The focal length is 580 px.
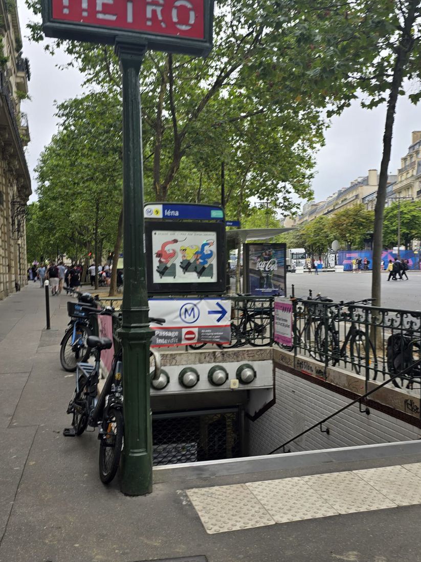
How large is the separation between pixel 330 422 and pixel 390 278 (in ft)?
99.0

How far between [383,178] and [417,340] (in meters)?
4.80

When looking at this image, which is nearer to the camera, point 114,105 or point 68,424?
point 68,424

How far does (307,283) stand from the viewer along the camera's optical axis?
1369 inches

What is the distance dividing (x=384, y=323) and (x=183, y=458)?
19.7 ft

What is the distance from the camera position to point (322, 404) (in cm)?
904

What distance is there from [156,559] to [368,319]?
511cm

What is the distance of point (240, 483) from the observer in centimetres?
450

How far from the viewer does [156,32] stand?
175 inches

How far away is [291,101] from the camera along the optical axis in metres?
12.5

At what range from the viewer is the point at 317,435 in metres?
9.33

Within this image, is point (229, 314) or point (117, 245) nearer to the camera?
point (229, 314)

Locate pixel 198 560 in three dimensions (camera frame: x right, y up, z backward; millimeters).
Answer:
(-70, -1607, -3264)

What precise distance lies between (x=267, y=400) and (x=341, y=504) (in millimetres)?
7225

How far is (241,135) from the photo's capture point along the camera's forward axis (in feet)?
67.4

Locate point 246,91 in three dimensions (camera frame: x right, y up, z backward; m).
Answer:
(1.14, 5.95, -18.32)

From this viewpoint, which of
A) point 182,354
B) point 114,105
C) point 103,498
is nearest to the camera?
point 103,498

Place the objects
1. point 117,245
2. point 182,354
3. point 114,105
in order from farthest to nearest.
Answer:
point 117,245 → point 114,105 → point 182,354

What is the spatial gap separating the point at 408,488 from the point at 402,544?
93 cm

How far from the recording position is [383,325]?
7.09m

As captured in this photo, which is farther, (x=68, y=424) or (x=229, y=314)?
(x=229, y=314)

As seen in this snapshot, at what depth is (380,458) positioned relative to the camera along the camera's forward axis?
5019mm

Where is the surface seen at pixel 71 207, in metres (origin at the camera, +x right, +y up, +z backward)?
(-9.99, 5.29, -42.15)
